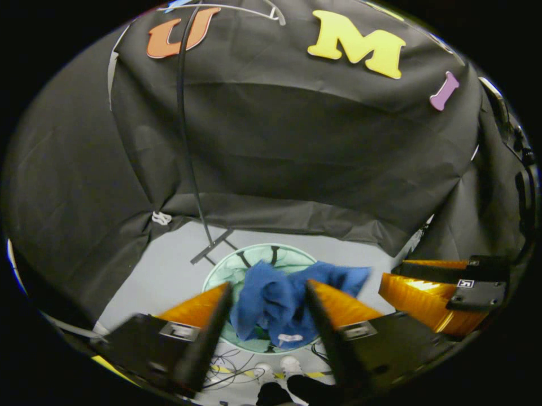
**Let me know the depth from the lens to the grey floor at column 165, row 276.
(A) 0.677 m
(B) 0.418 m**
A

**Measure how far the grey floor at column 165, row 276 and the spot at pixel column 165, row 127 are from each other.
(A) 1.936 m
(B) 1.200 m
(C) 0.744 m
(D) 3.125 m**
C

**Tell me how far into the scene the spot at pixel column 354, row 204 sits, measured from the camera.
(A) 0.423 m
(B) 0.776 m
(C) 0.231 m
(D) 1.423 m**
B

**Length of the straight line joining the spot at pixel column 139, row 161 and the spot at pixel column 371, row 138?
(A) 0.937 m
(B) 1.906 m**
A

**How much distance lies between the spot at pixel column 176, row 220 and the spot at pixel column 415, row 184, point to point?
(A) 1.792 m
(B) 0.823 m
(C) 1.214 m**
C

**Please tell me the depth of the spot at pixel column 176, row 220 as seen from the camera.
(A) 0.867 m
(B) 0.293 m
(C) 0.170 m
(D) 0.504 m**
A

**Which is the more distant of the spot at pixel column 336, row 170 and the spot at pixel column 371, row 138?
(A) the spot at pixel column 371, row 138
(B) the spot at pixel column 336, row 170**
B

